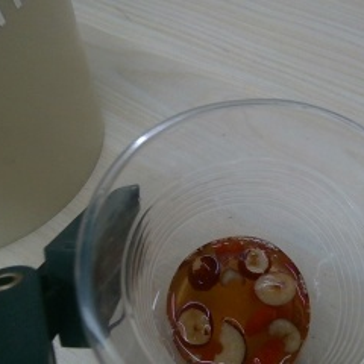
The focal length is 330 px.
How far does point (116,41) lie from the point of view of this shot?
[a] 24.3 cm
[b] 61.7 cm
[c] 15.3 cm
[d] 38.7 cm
a
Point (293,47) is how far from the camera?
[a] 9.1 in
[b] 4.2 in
a
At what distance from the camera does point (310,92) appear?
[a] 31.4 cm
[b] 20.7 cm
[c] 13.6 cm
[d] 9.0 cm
b
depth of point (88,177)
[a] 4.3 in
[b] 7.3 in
b
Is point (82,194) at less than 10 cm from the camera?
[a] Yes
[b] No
b
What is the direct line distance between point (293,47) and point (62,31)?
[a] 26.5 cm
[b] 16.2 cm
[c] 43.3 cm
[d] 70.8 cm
b
